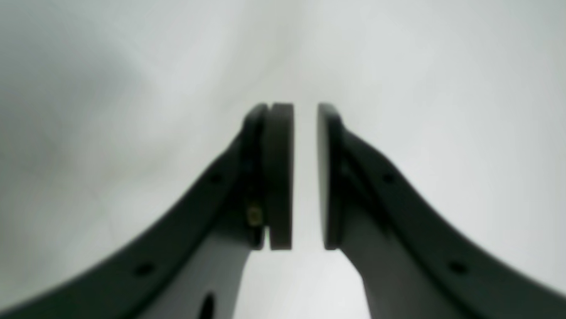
Operator: How far is the surface at (364, 50) away from the surface at (552, 43)? No need to be exact. Tell me briefly.
Robot: Somewhere around 23 cm.
Operator: What's the distance from my viewpoint to the bare white table at (465, 76)? No need to be exact. Tell me briefly. Write "absent" for anything that's not in the picture.
Robot: That's 31 cm.
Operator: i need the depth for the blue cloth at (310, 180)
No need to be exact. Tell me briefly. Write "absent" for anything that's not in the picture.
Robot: absent
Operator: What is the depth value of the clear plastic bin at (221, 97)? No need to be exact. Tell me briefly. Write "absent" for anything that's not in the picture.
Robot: absent
Operator: What's the range from the camera to the surface at (164, 256)? No need to be exact. Tell me briefly.
Robot: Looks like 6 cm.
